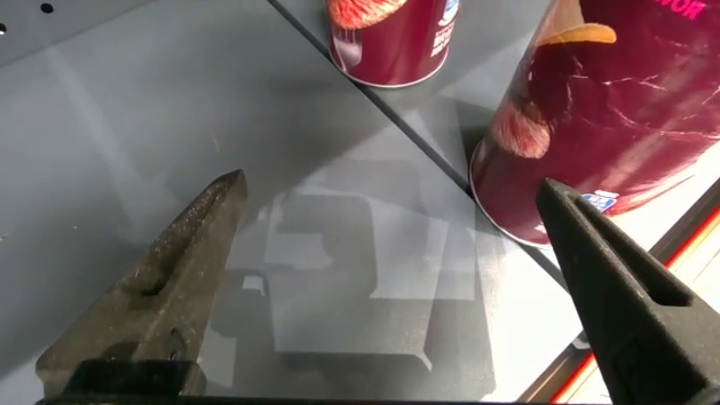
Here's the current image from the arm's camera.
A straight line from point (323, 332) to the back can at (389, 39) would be 0.132 m long.
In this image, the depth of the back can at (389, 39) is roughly 0.175 m.
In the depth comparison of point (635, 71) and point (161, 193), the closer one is point (635, 71).
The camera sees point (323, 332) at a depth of 0.146 m.
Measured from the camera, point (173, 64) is 0.210 m away.
